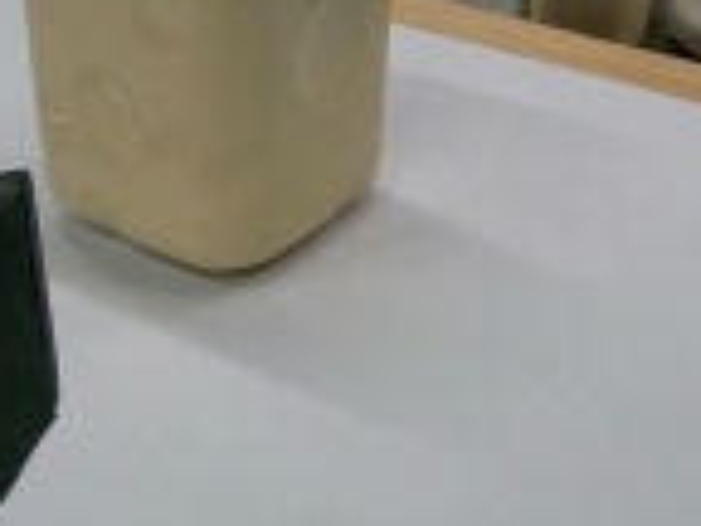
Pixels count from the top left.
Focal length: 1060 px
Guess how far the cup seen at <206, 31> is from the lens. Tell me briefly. 25.4 centimetres from the camera.
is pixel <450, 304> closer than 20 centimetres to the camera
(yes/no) no
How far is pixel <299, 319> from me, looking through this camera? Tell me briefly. Around 28.5 centimetres.
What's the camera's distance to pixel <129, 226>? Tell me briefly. Roughly 30.2 centimetres.
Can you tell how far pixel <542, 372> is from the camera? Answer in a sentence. Its depth is about 26.8 centimetres.
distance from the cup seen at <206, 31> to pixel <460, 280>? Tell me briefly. About 10.1 centimetres apart.
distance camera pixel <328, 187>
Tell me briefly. Approximately 30.8 centimetres.
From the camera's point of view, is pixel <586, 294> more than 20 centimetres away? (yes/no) yes
